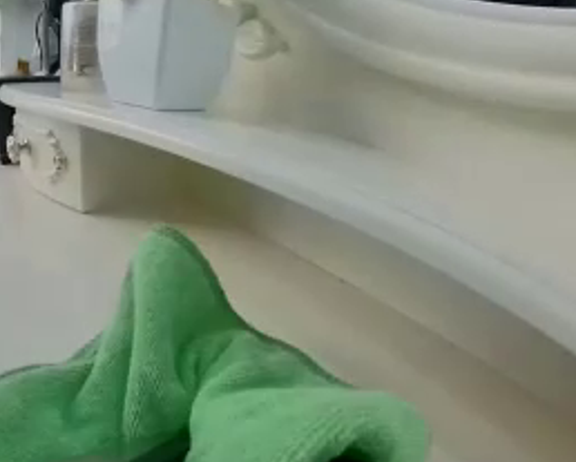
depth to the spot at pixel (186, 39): 17.3 cm
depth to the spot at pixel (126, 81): 18.3 cm
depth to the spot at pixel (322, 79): 23.1 cm
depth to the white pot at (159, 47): 16.4 cm
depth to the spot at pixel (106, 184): 24.5 cm
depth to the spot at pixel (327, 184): 12.4 cm
